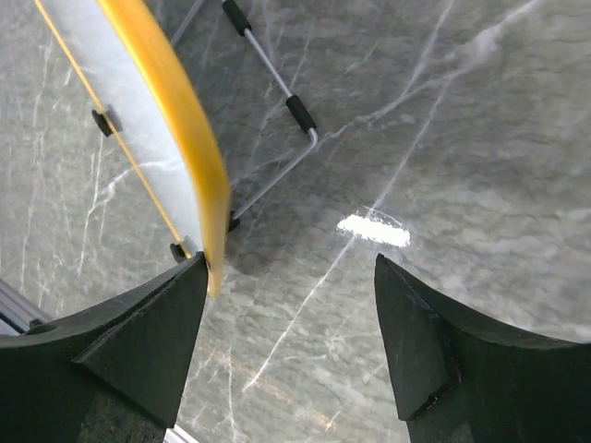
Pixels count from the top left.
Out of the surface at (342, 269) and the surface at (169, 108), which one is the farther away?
The surface at (342, 269)
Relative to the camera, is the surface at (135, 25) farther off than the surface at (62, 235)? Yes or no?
No
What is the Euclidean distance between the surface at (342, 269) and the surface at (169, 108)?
21.3 cm
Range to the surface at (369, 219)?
25.0 cm
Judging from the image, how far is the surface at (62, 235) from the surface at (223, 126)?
34.0 cm
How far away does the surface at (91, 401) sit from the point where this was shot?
7.0 cm
